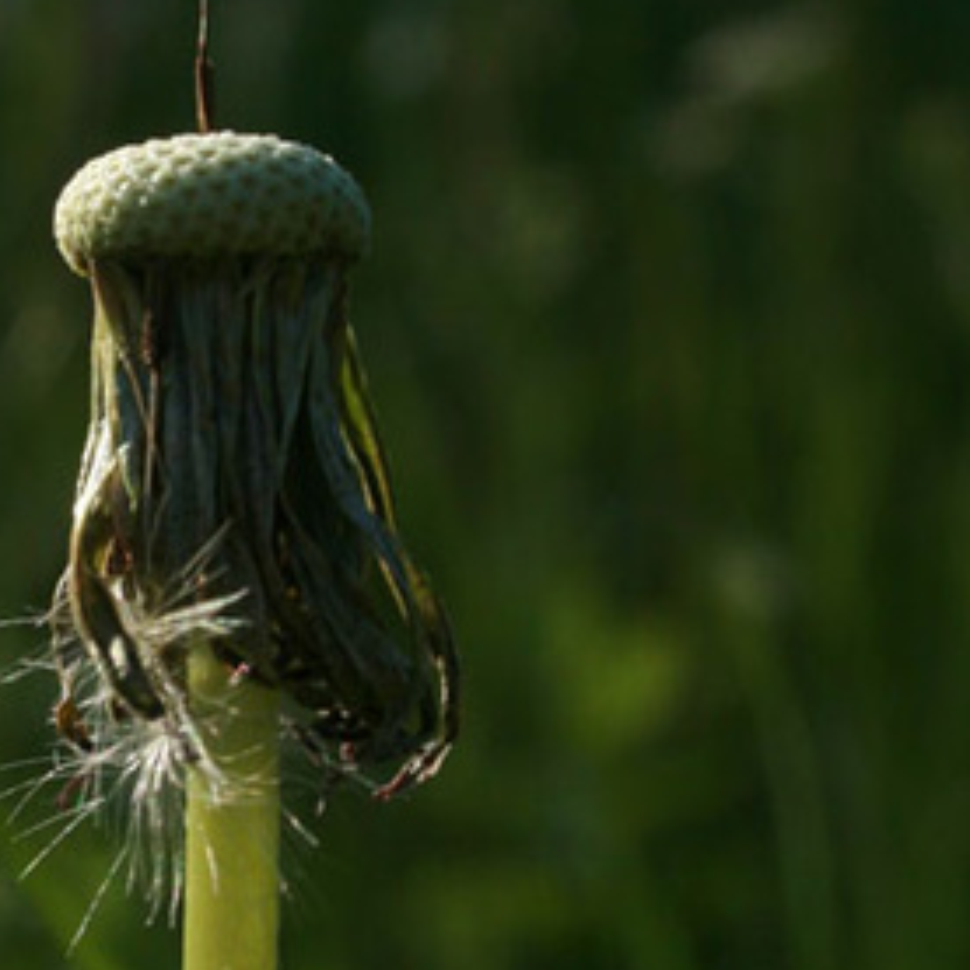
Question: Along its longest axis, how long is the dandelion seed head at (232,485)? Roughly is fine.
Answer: 21 mm

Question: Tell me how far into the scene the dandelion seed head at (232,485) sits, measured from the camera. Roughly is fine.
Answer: 138 mm

